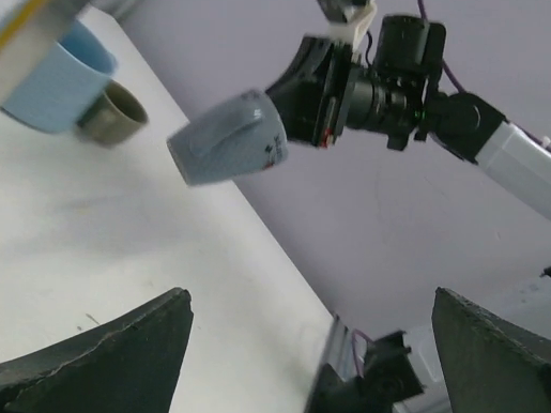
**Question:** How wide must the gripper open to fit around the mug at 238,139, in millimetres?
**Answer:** I'd say 56 millimetres.

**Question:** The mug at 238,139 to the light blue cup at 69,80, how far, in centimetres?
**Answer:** The distance is about 19.0 centimetres.

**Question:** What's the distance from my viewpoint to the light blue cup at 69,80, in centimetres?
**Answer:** 38.8 centimetres.

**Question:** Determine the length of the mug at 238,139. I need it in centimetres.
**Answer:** Estimated 9.1 centimetres.

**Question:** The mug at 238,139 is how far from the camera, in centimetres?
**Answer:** Approximately 33.4 centimetres.

